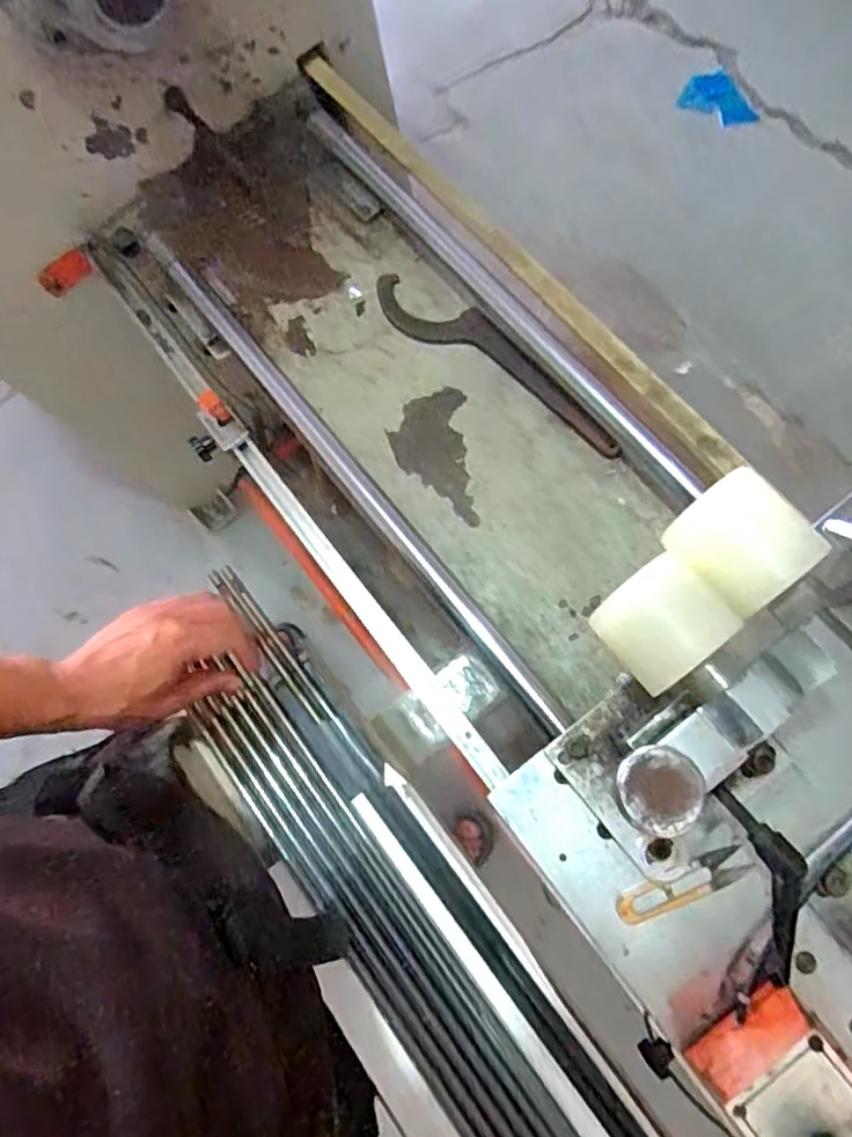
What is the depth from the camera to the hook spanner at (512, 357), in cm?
73.8
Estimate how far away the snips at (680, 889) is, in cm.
51.6
